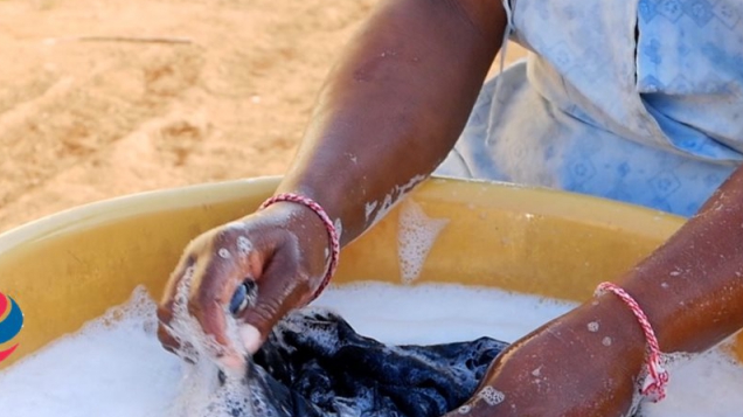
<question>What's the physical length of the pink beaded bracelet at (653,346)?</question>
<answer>2.6 inches.</answer>
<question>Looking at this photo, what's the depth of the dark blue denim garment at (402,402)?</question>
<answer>44.7 inches.</answer>
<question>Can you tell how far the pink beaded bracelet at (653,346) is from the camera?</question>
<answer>41.7 inches.</answer>
